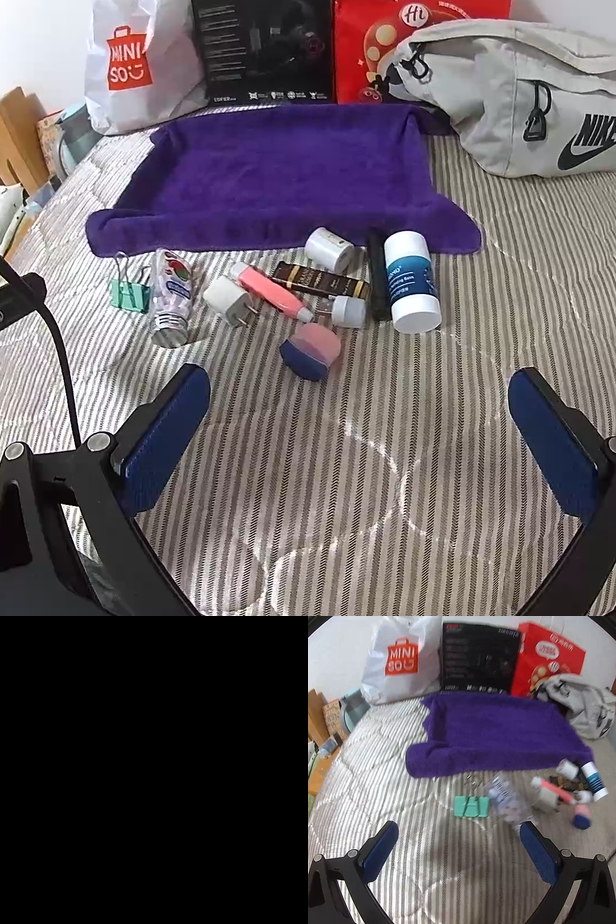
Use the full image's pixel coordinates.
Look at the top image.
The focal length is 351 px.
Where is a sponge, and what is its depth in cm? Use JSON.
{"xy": [310, 348], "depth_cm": 23.4}
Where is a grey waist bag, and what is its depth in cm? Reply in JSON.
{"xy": [530, 96], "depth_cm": 29.9}
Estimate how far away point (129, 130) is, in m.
0.475
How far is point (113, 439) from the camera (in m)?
0.061
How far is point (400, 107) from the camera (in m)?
0.403
